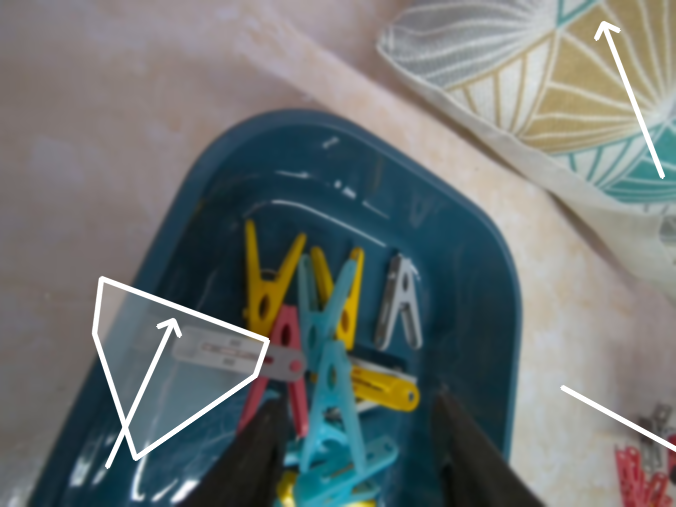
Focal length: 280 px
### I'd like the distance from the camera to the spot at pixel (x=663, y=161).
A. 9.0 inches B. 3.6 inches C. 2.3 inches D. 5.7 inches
D

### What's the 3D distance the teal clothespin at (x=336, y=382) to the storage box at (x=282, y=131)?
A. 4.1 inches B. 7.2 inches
A

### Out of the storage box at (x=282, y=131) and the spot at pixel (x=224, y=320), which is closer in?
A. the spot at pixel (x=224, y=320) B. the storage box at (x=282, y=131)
B

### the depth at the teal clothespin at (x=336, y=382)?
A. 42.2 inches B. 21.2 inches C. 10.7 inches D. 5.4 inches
D

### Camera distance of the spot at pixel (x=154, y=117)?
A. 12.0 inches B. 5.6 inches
B

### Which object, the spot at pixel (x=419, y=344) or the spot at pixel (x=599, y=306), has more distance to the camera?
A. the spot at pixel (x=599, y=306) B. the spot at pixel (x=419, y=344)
A

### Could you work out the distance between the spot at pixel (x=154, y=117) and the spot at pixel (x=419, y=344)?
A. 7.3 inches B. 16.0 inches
A

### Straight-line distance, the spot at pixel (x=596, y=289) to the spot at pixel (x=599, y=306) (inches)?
0.8 inches

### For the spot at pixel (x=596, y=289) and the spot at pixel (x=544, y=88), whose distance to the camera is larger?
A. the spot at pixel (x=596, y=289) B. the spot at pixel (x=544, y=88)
A

